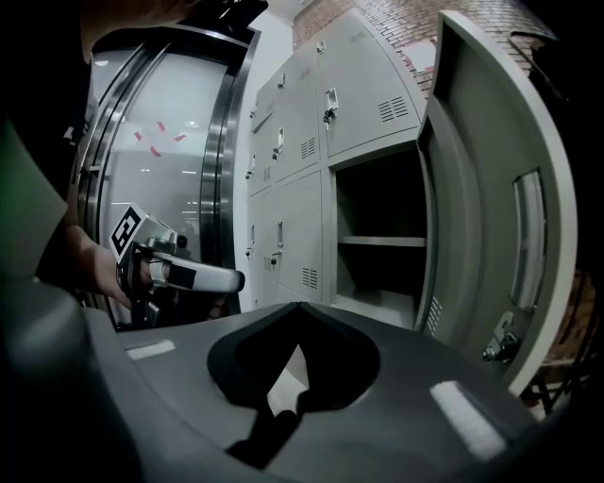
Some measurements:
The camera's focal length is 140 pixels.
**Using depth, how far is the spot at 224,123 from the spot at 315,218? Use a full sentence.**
The distance separating the spot at 224,123 and the spot at 315,218 is roughly 109.6 cm.

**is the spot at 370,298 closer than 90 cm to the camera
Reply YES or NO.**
YES

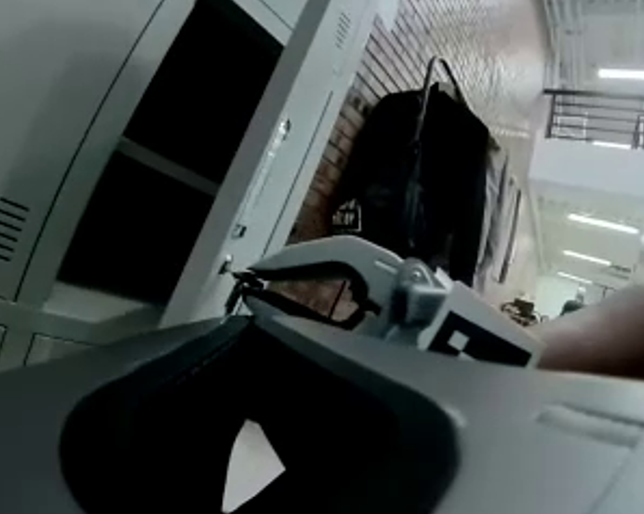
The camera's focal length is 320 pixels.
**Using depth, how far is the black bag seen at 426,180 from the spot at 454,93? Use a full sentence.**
The distance separating the black bag seen at 426,180 and the spot at 454,93 is roughly 41.8 cm.

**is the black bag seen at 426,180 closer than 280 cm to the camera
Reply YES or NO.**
YES

